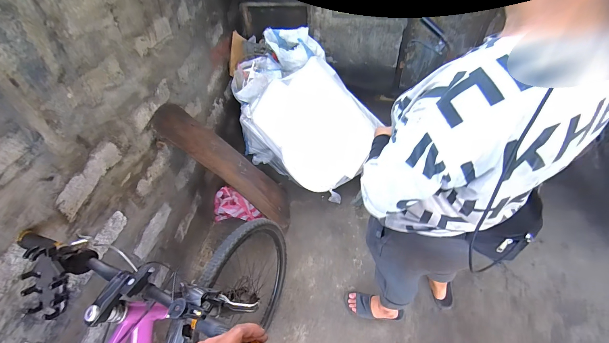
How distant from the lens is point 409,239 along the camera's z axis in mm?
683

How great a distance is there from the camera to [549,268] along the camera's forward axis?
4.642 feet

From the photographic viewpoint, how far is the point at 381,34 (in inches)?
82.23

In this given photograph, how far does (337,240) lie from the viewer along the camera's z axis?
1561mm

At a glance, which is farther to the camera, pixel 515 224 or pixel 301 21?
pixel 301 21

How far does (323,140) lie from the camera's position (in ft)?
5.864

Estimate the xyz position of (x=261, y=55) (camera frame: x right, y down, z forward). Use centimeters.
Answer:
(-31.1, -84.2, 195.2)

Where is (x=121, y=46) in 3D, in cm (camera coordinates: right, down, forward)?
(-66.8, -45.6, 98.2)

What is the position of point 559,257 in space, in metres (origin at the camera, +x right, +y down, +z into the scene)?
(1.364, 0.460, 1.442)

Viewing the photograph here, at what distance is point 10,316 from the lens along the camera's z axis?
0.679 meters

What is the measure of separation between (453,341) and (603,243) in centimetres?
105.6

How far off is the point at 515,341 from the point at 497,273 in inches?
11.97

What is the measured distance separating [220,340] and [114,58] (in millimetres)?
1016

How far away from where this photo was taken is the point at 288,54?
184.7cm

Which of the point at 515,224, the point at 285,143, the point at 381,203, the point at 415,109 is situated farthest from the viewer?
the point at 285,143

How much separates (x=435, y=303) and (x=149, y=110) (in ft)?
5.250

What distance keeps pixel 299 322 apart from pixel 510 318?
100.7cm

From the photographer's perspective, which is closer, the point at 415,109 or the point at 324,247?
the point at 415,109

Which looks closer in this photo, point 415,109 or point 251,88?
point 415,109

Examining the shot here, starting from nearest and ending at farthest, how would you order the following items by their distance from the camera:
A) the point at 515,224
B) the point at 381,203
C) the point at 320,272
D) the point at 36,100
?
the point at 381,203, the point at 515,224, the point at 36,100, the point at 320,272

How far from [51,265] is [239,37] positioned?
1752mm

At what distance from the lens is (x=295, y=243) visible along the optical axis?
5.181ft

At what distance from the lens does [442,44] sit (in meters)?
1.005
